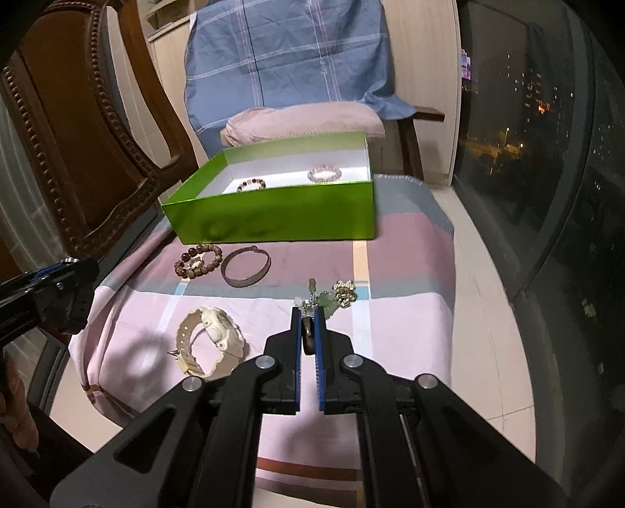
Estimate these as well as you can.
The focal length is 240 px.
the spot at pixel 318,207 or the spot at pixel 288,366 in front: The spot at pixel 288,366
the spot at pixel 309,328 distance from viewpoint: 4.4 inches
depth reading for the spot at pixel 368,121: 17.1 inches
distance the spot at pixel 405,313 to the spot at pixel 309,328: 4.6 inches
